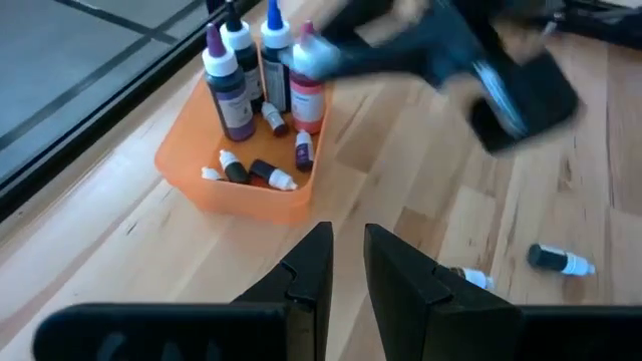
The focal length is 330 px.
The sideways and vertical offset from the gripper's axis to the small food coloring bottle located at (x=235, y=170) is 9.8 cm to the left and 4.3 cm down.
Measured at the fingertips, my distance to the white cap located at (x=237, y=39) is 26.3 cm.
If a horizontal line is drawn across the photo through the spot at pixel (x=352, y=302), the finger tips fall above it.
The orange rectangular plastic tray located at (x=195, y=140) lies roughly 25.0 cm from the fingertips.
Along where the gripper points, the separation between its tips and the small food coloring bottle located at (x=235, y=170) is 20.8 cm.
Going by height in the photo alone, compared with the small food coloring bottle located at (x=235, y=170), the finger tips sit lower.
